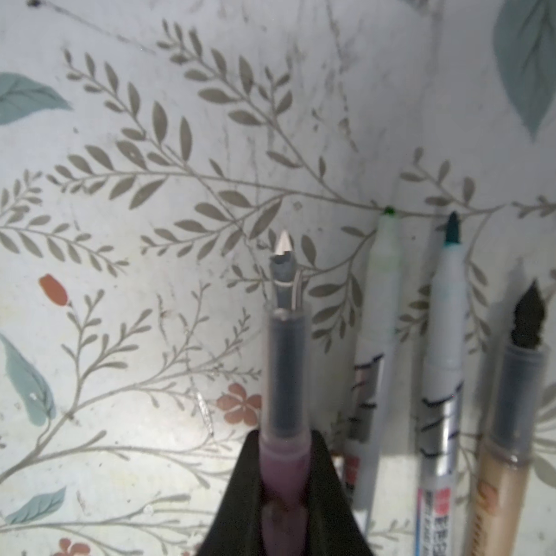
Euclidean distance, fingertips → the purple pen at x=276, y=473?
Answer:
Roughly 0.025m
